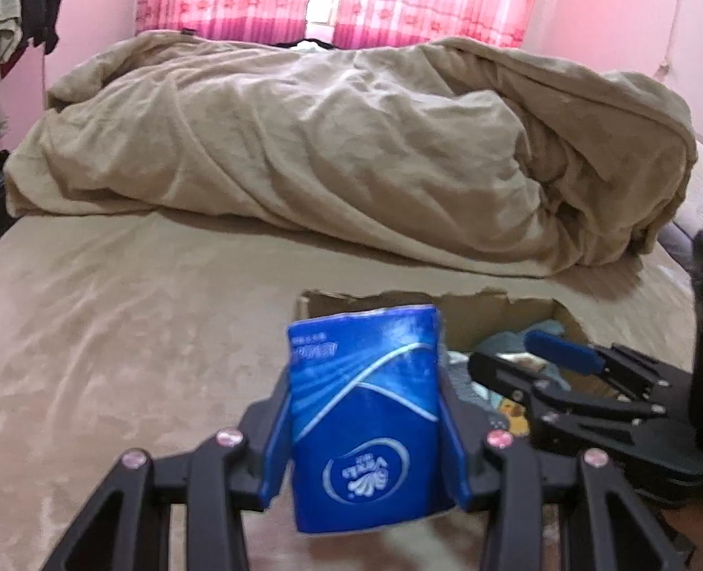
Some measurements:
**Is the blue tissue pack @ 364,421 less than 4.9 cm from the camera? Answer yes or no.**
No.

**For this image, determine the depth of the crumpled beige duvet @ 364,143. Use cm. Tell me briefly.**
The depth is 35.1 cm.

**I need to know which is nearer the camera, the cardboard box @ 479,316 or the point at 278,55. Tell me briefly.**
The cardboard box @ 479,316, by the look of it.

**Tell me: the point at 204,51 or the point at 479,285, which is nearer the camera? Tell me briefly.**
Should be the point at 479,285.

**Less than 90 cm from the camera: is that where the point at 448,25 is? Answer yes or no.**
No.

